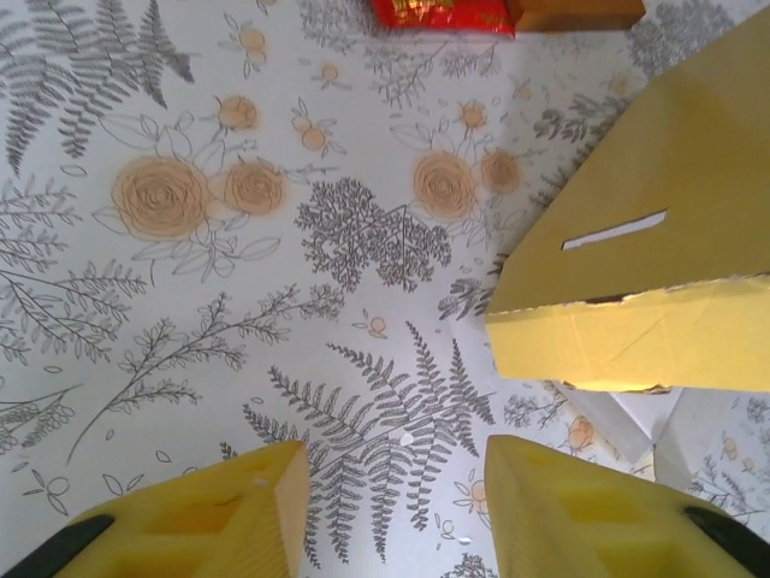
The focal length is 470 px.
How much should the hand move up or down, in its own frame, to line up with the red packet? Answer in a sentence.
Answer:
Jog 9.7 cm up.
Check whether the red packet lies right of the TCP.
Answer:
yes
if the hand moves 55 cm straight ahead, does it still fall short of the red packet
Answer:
no
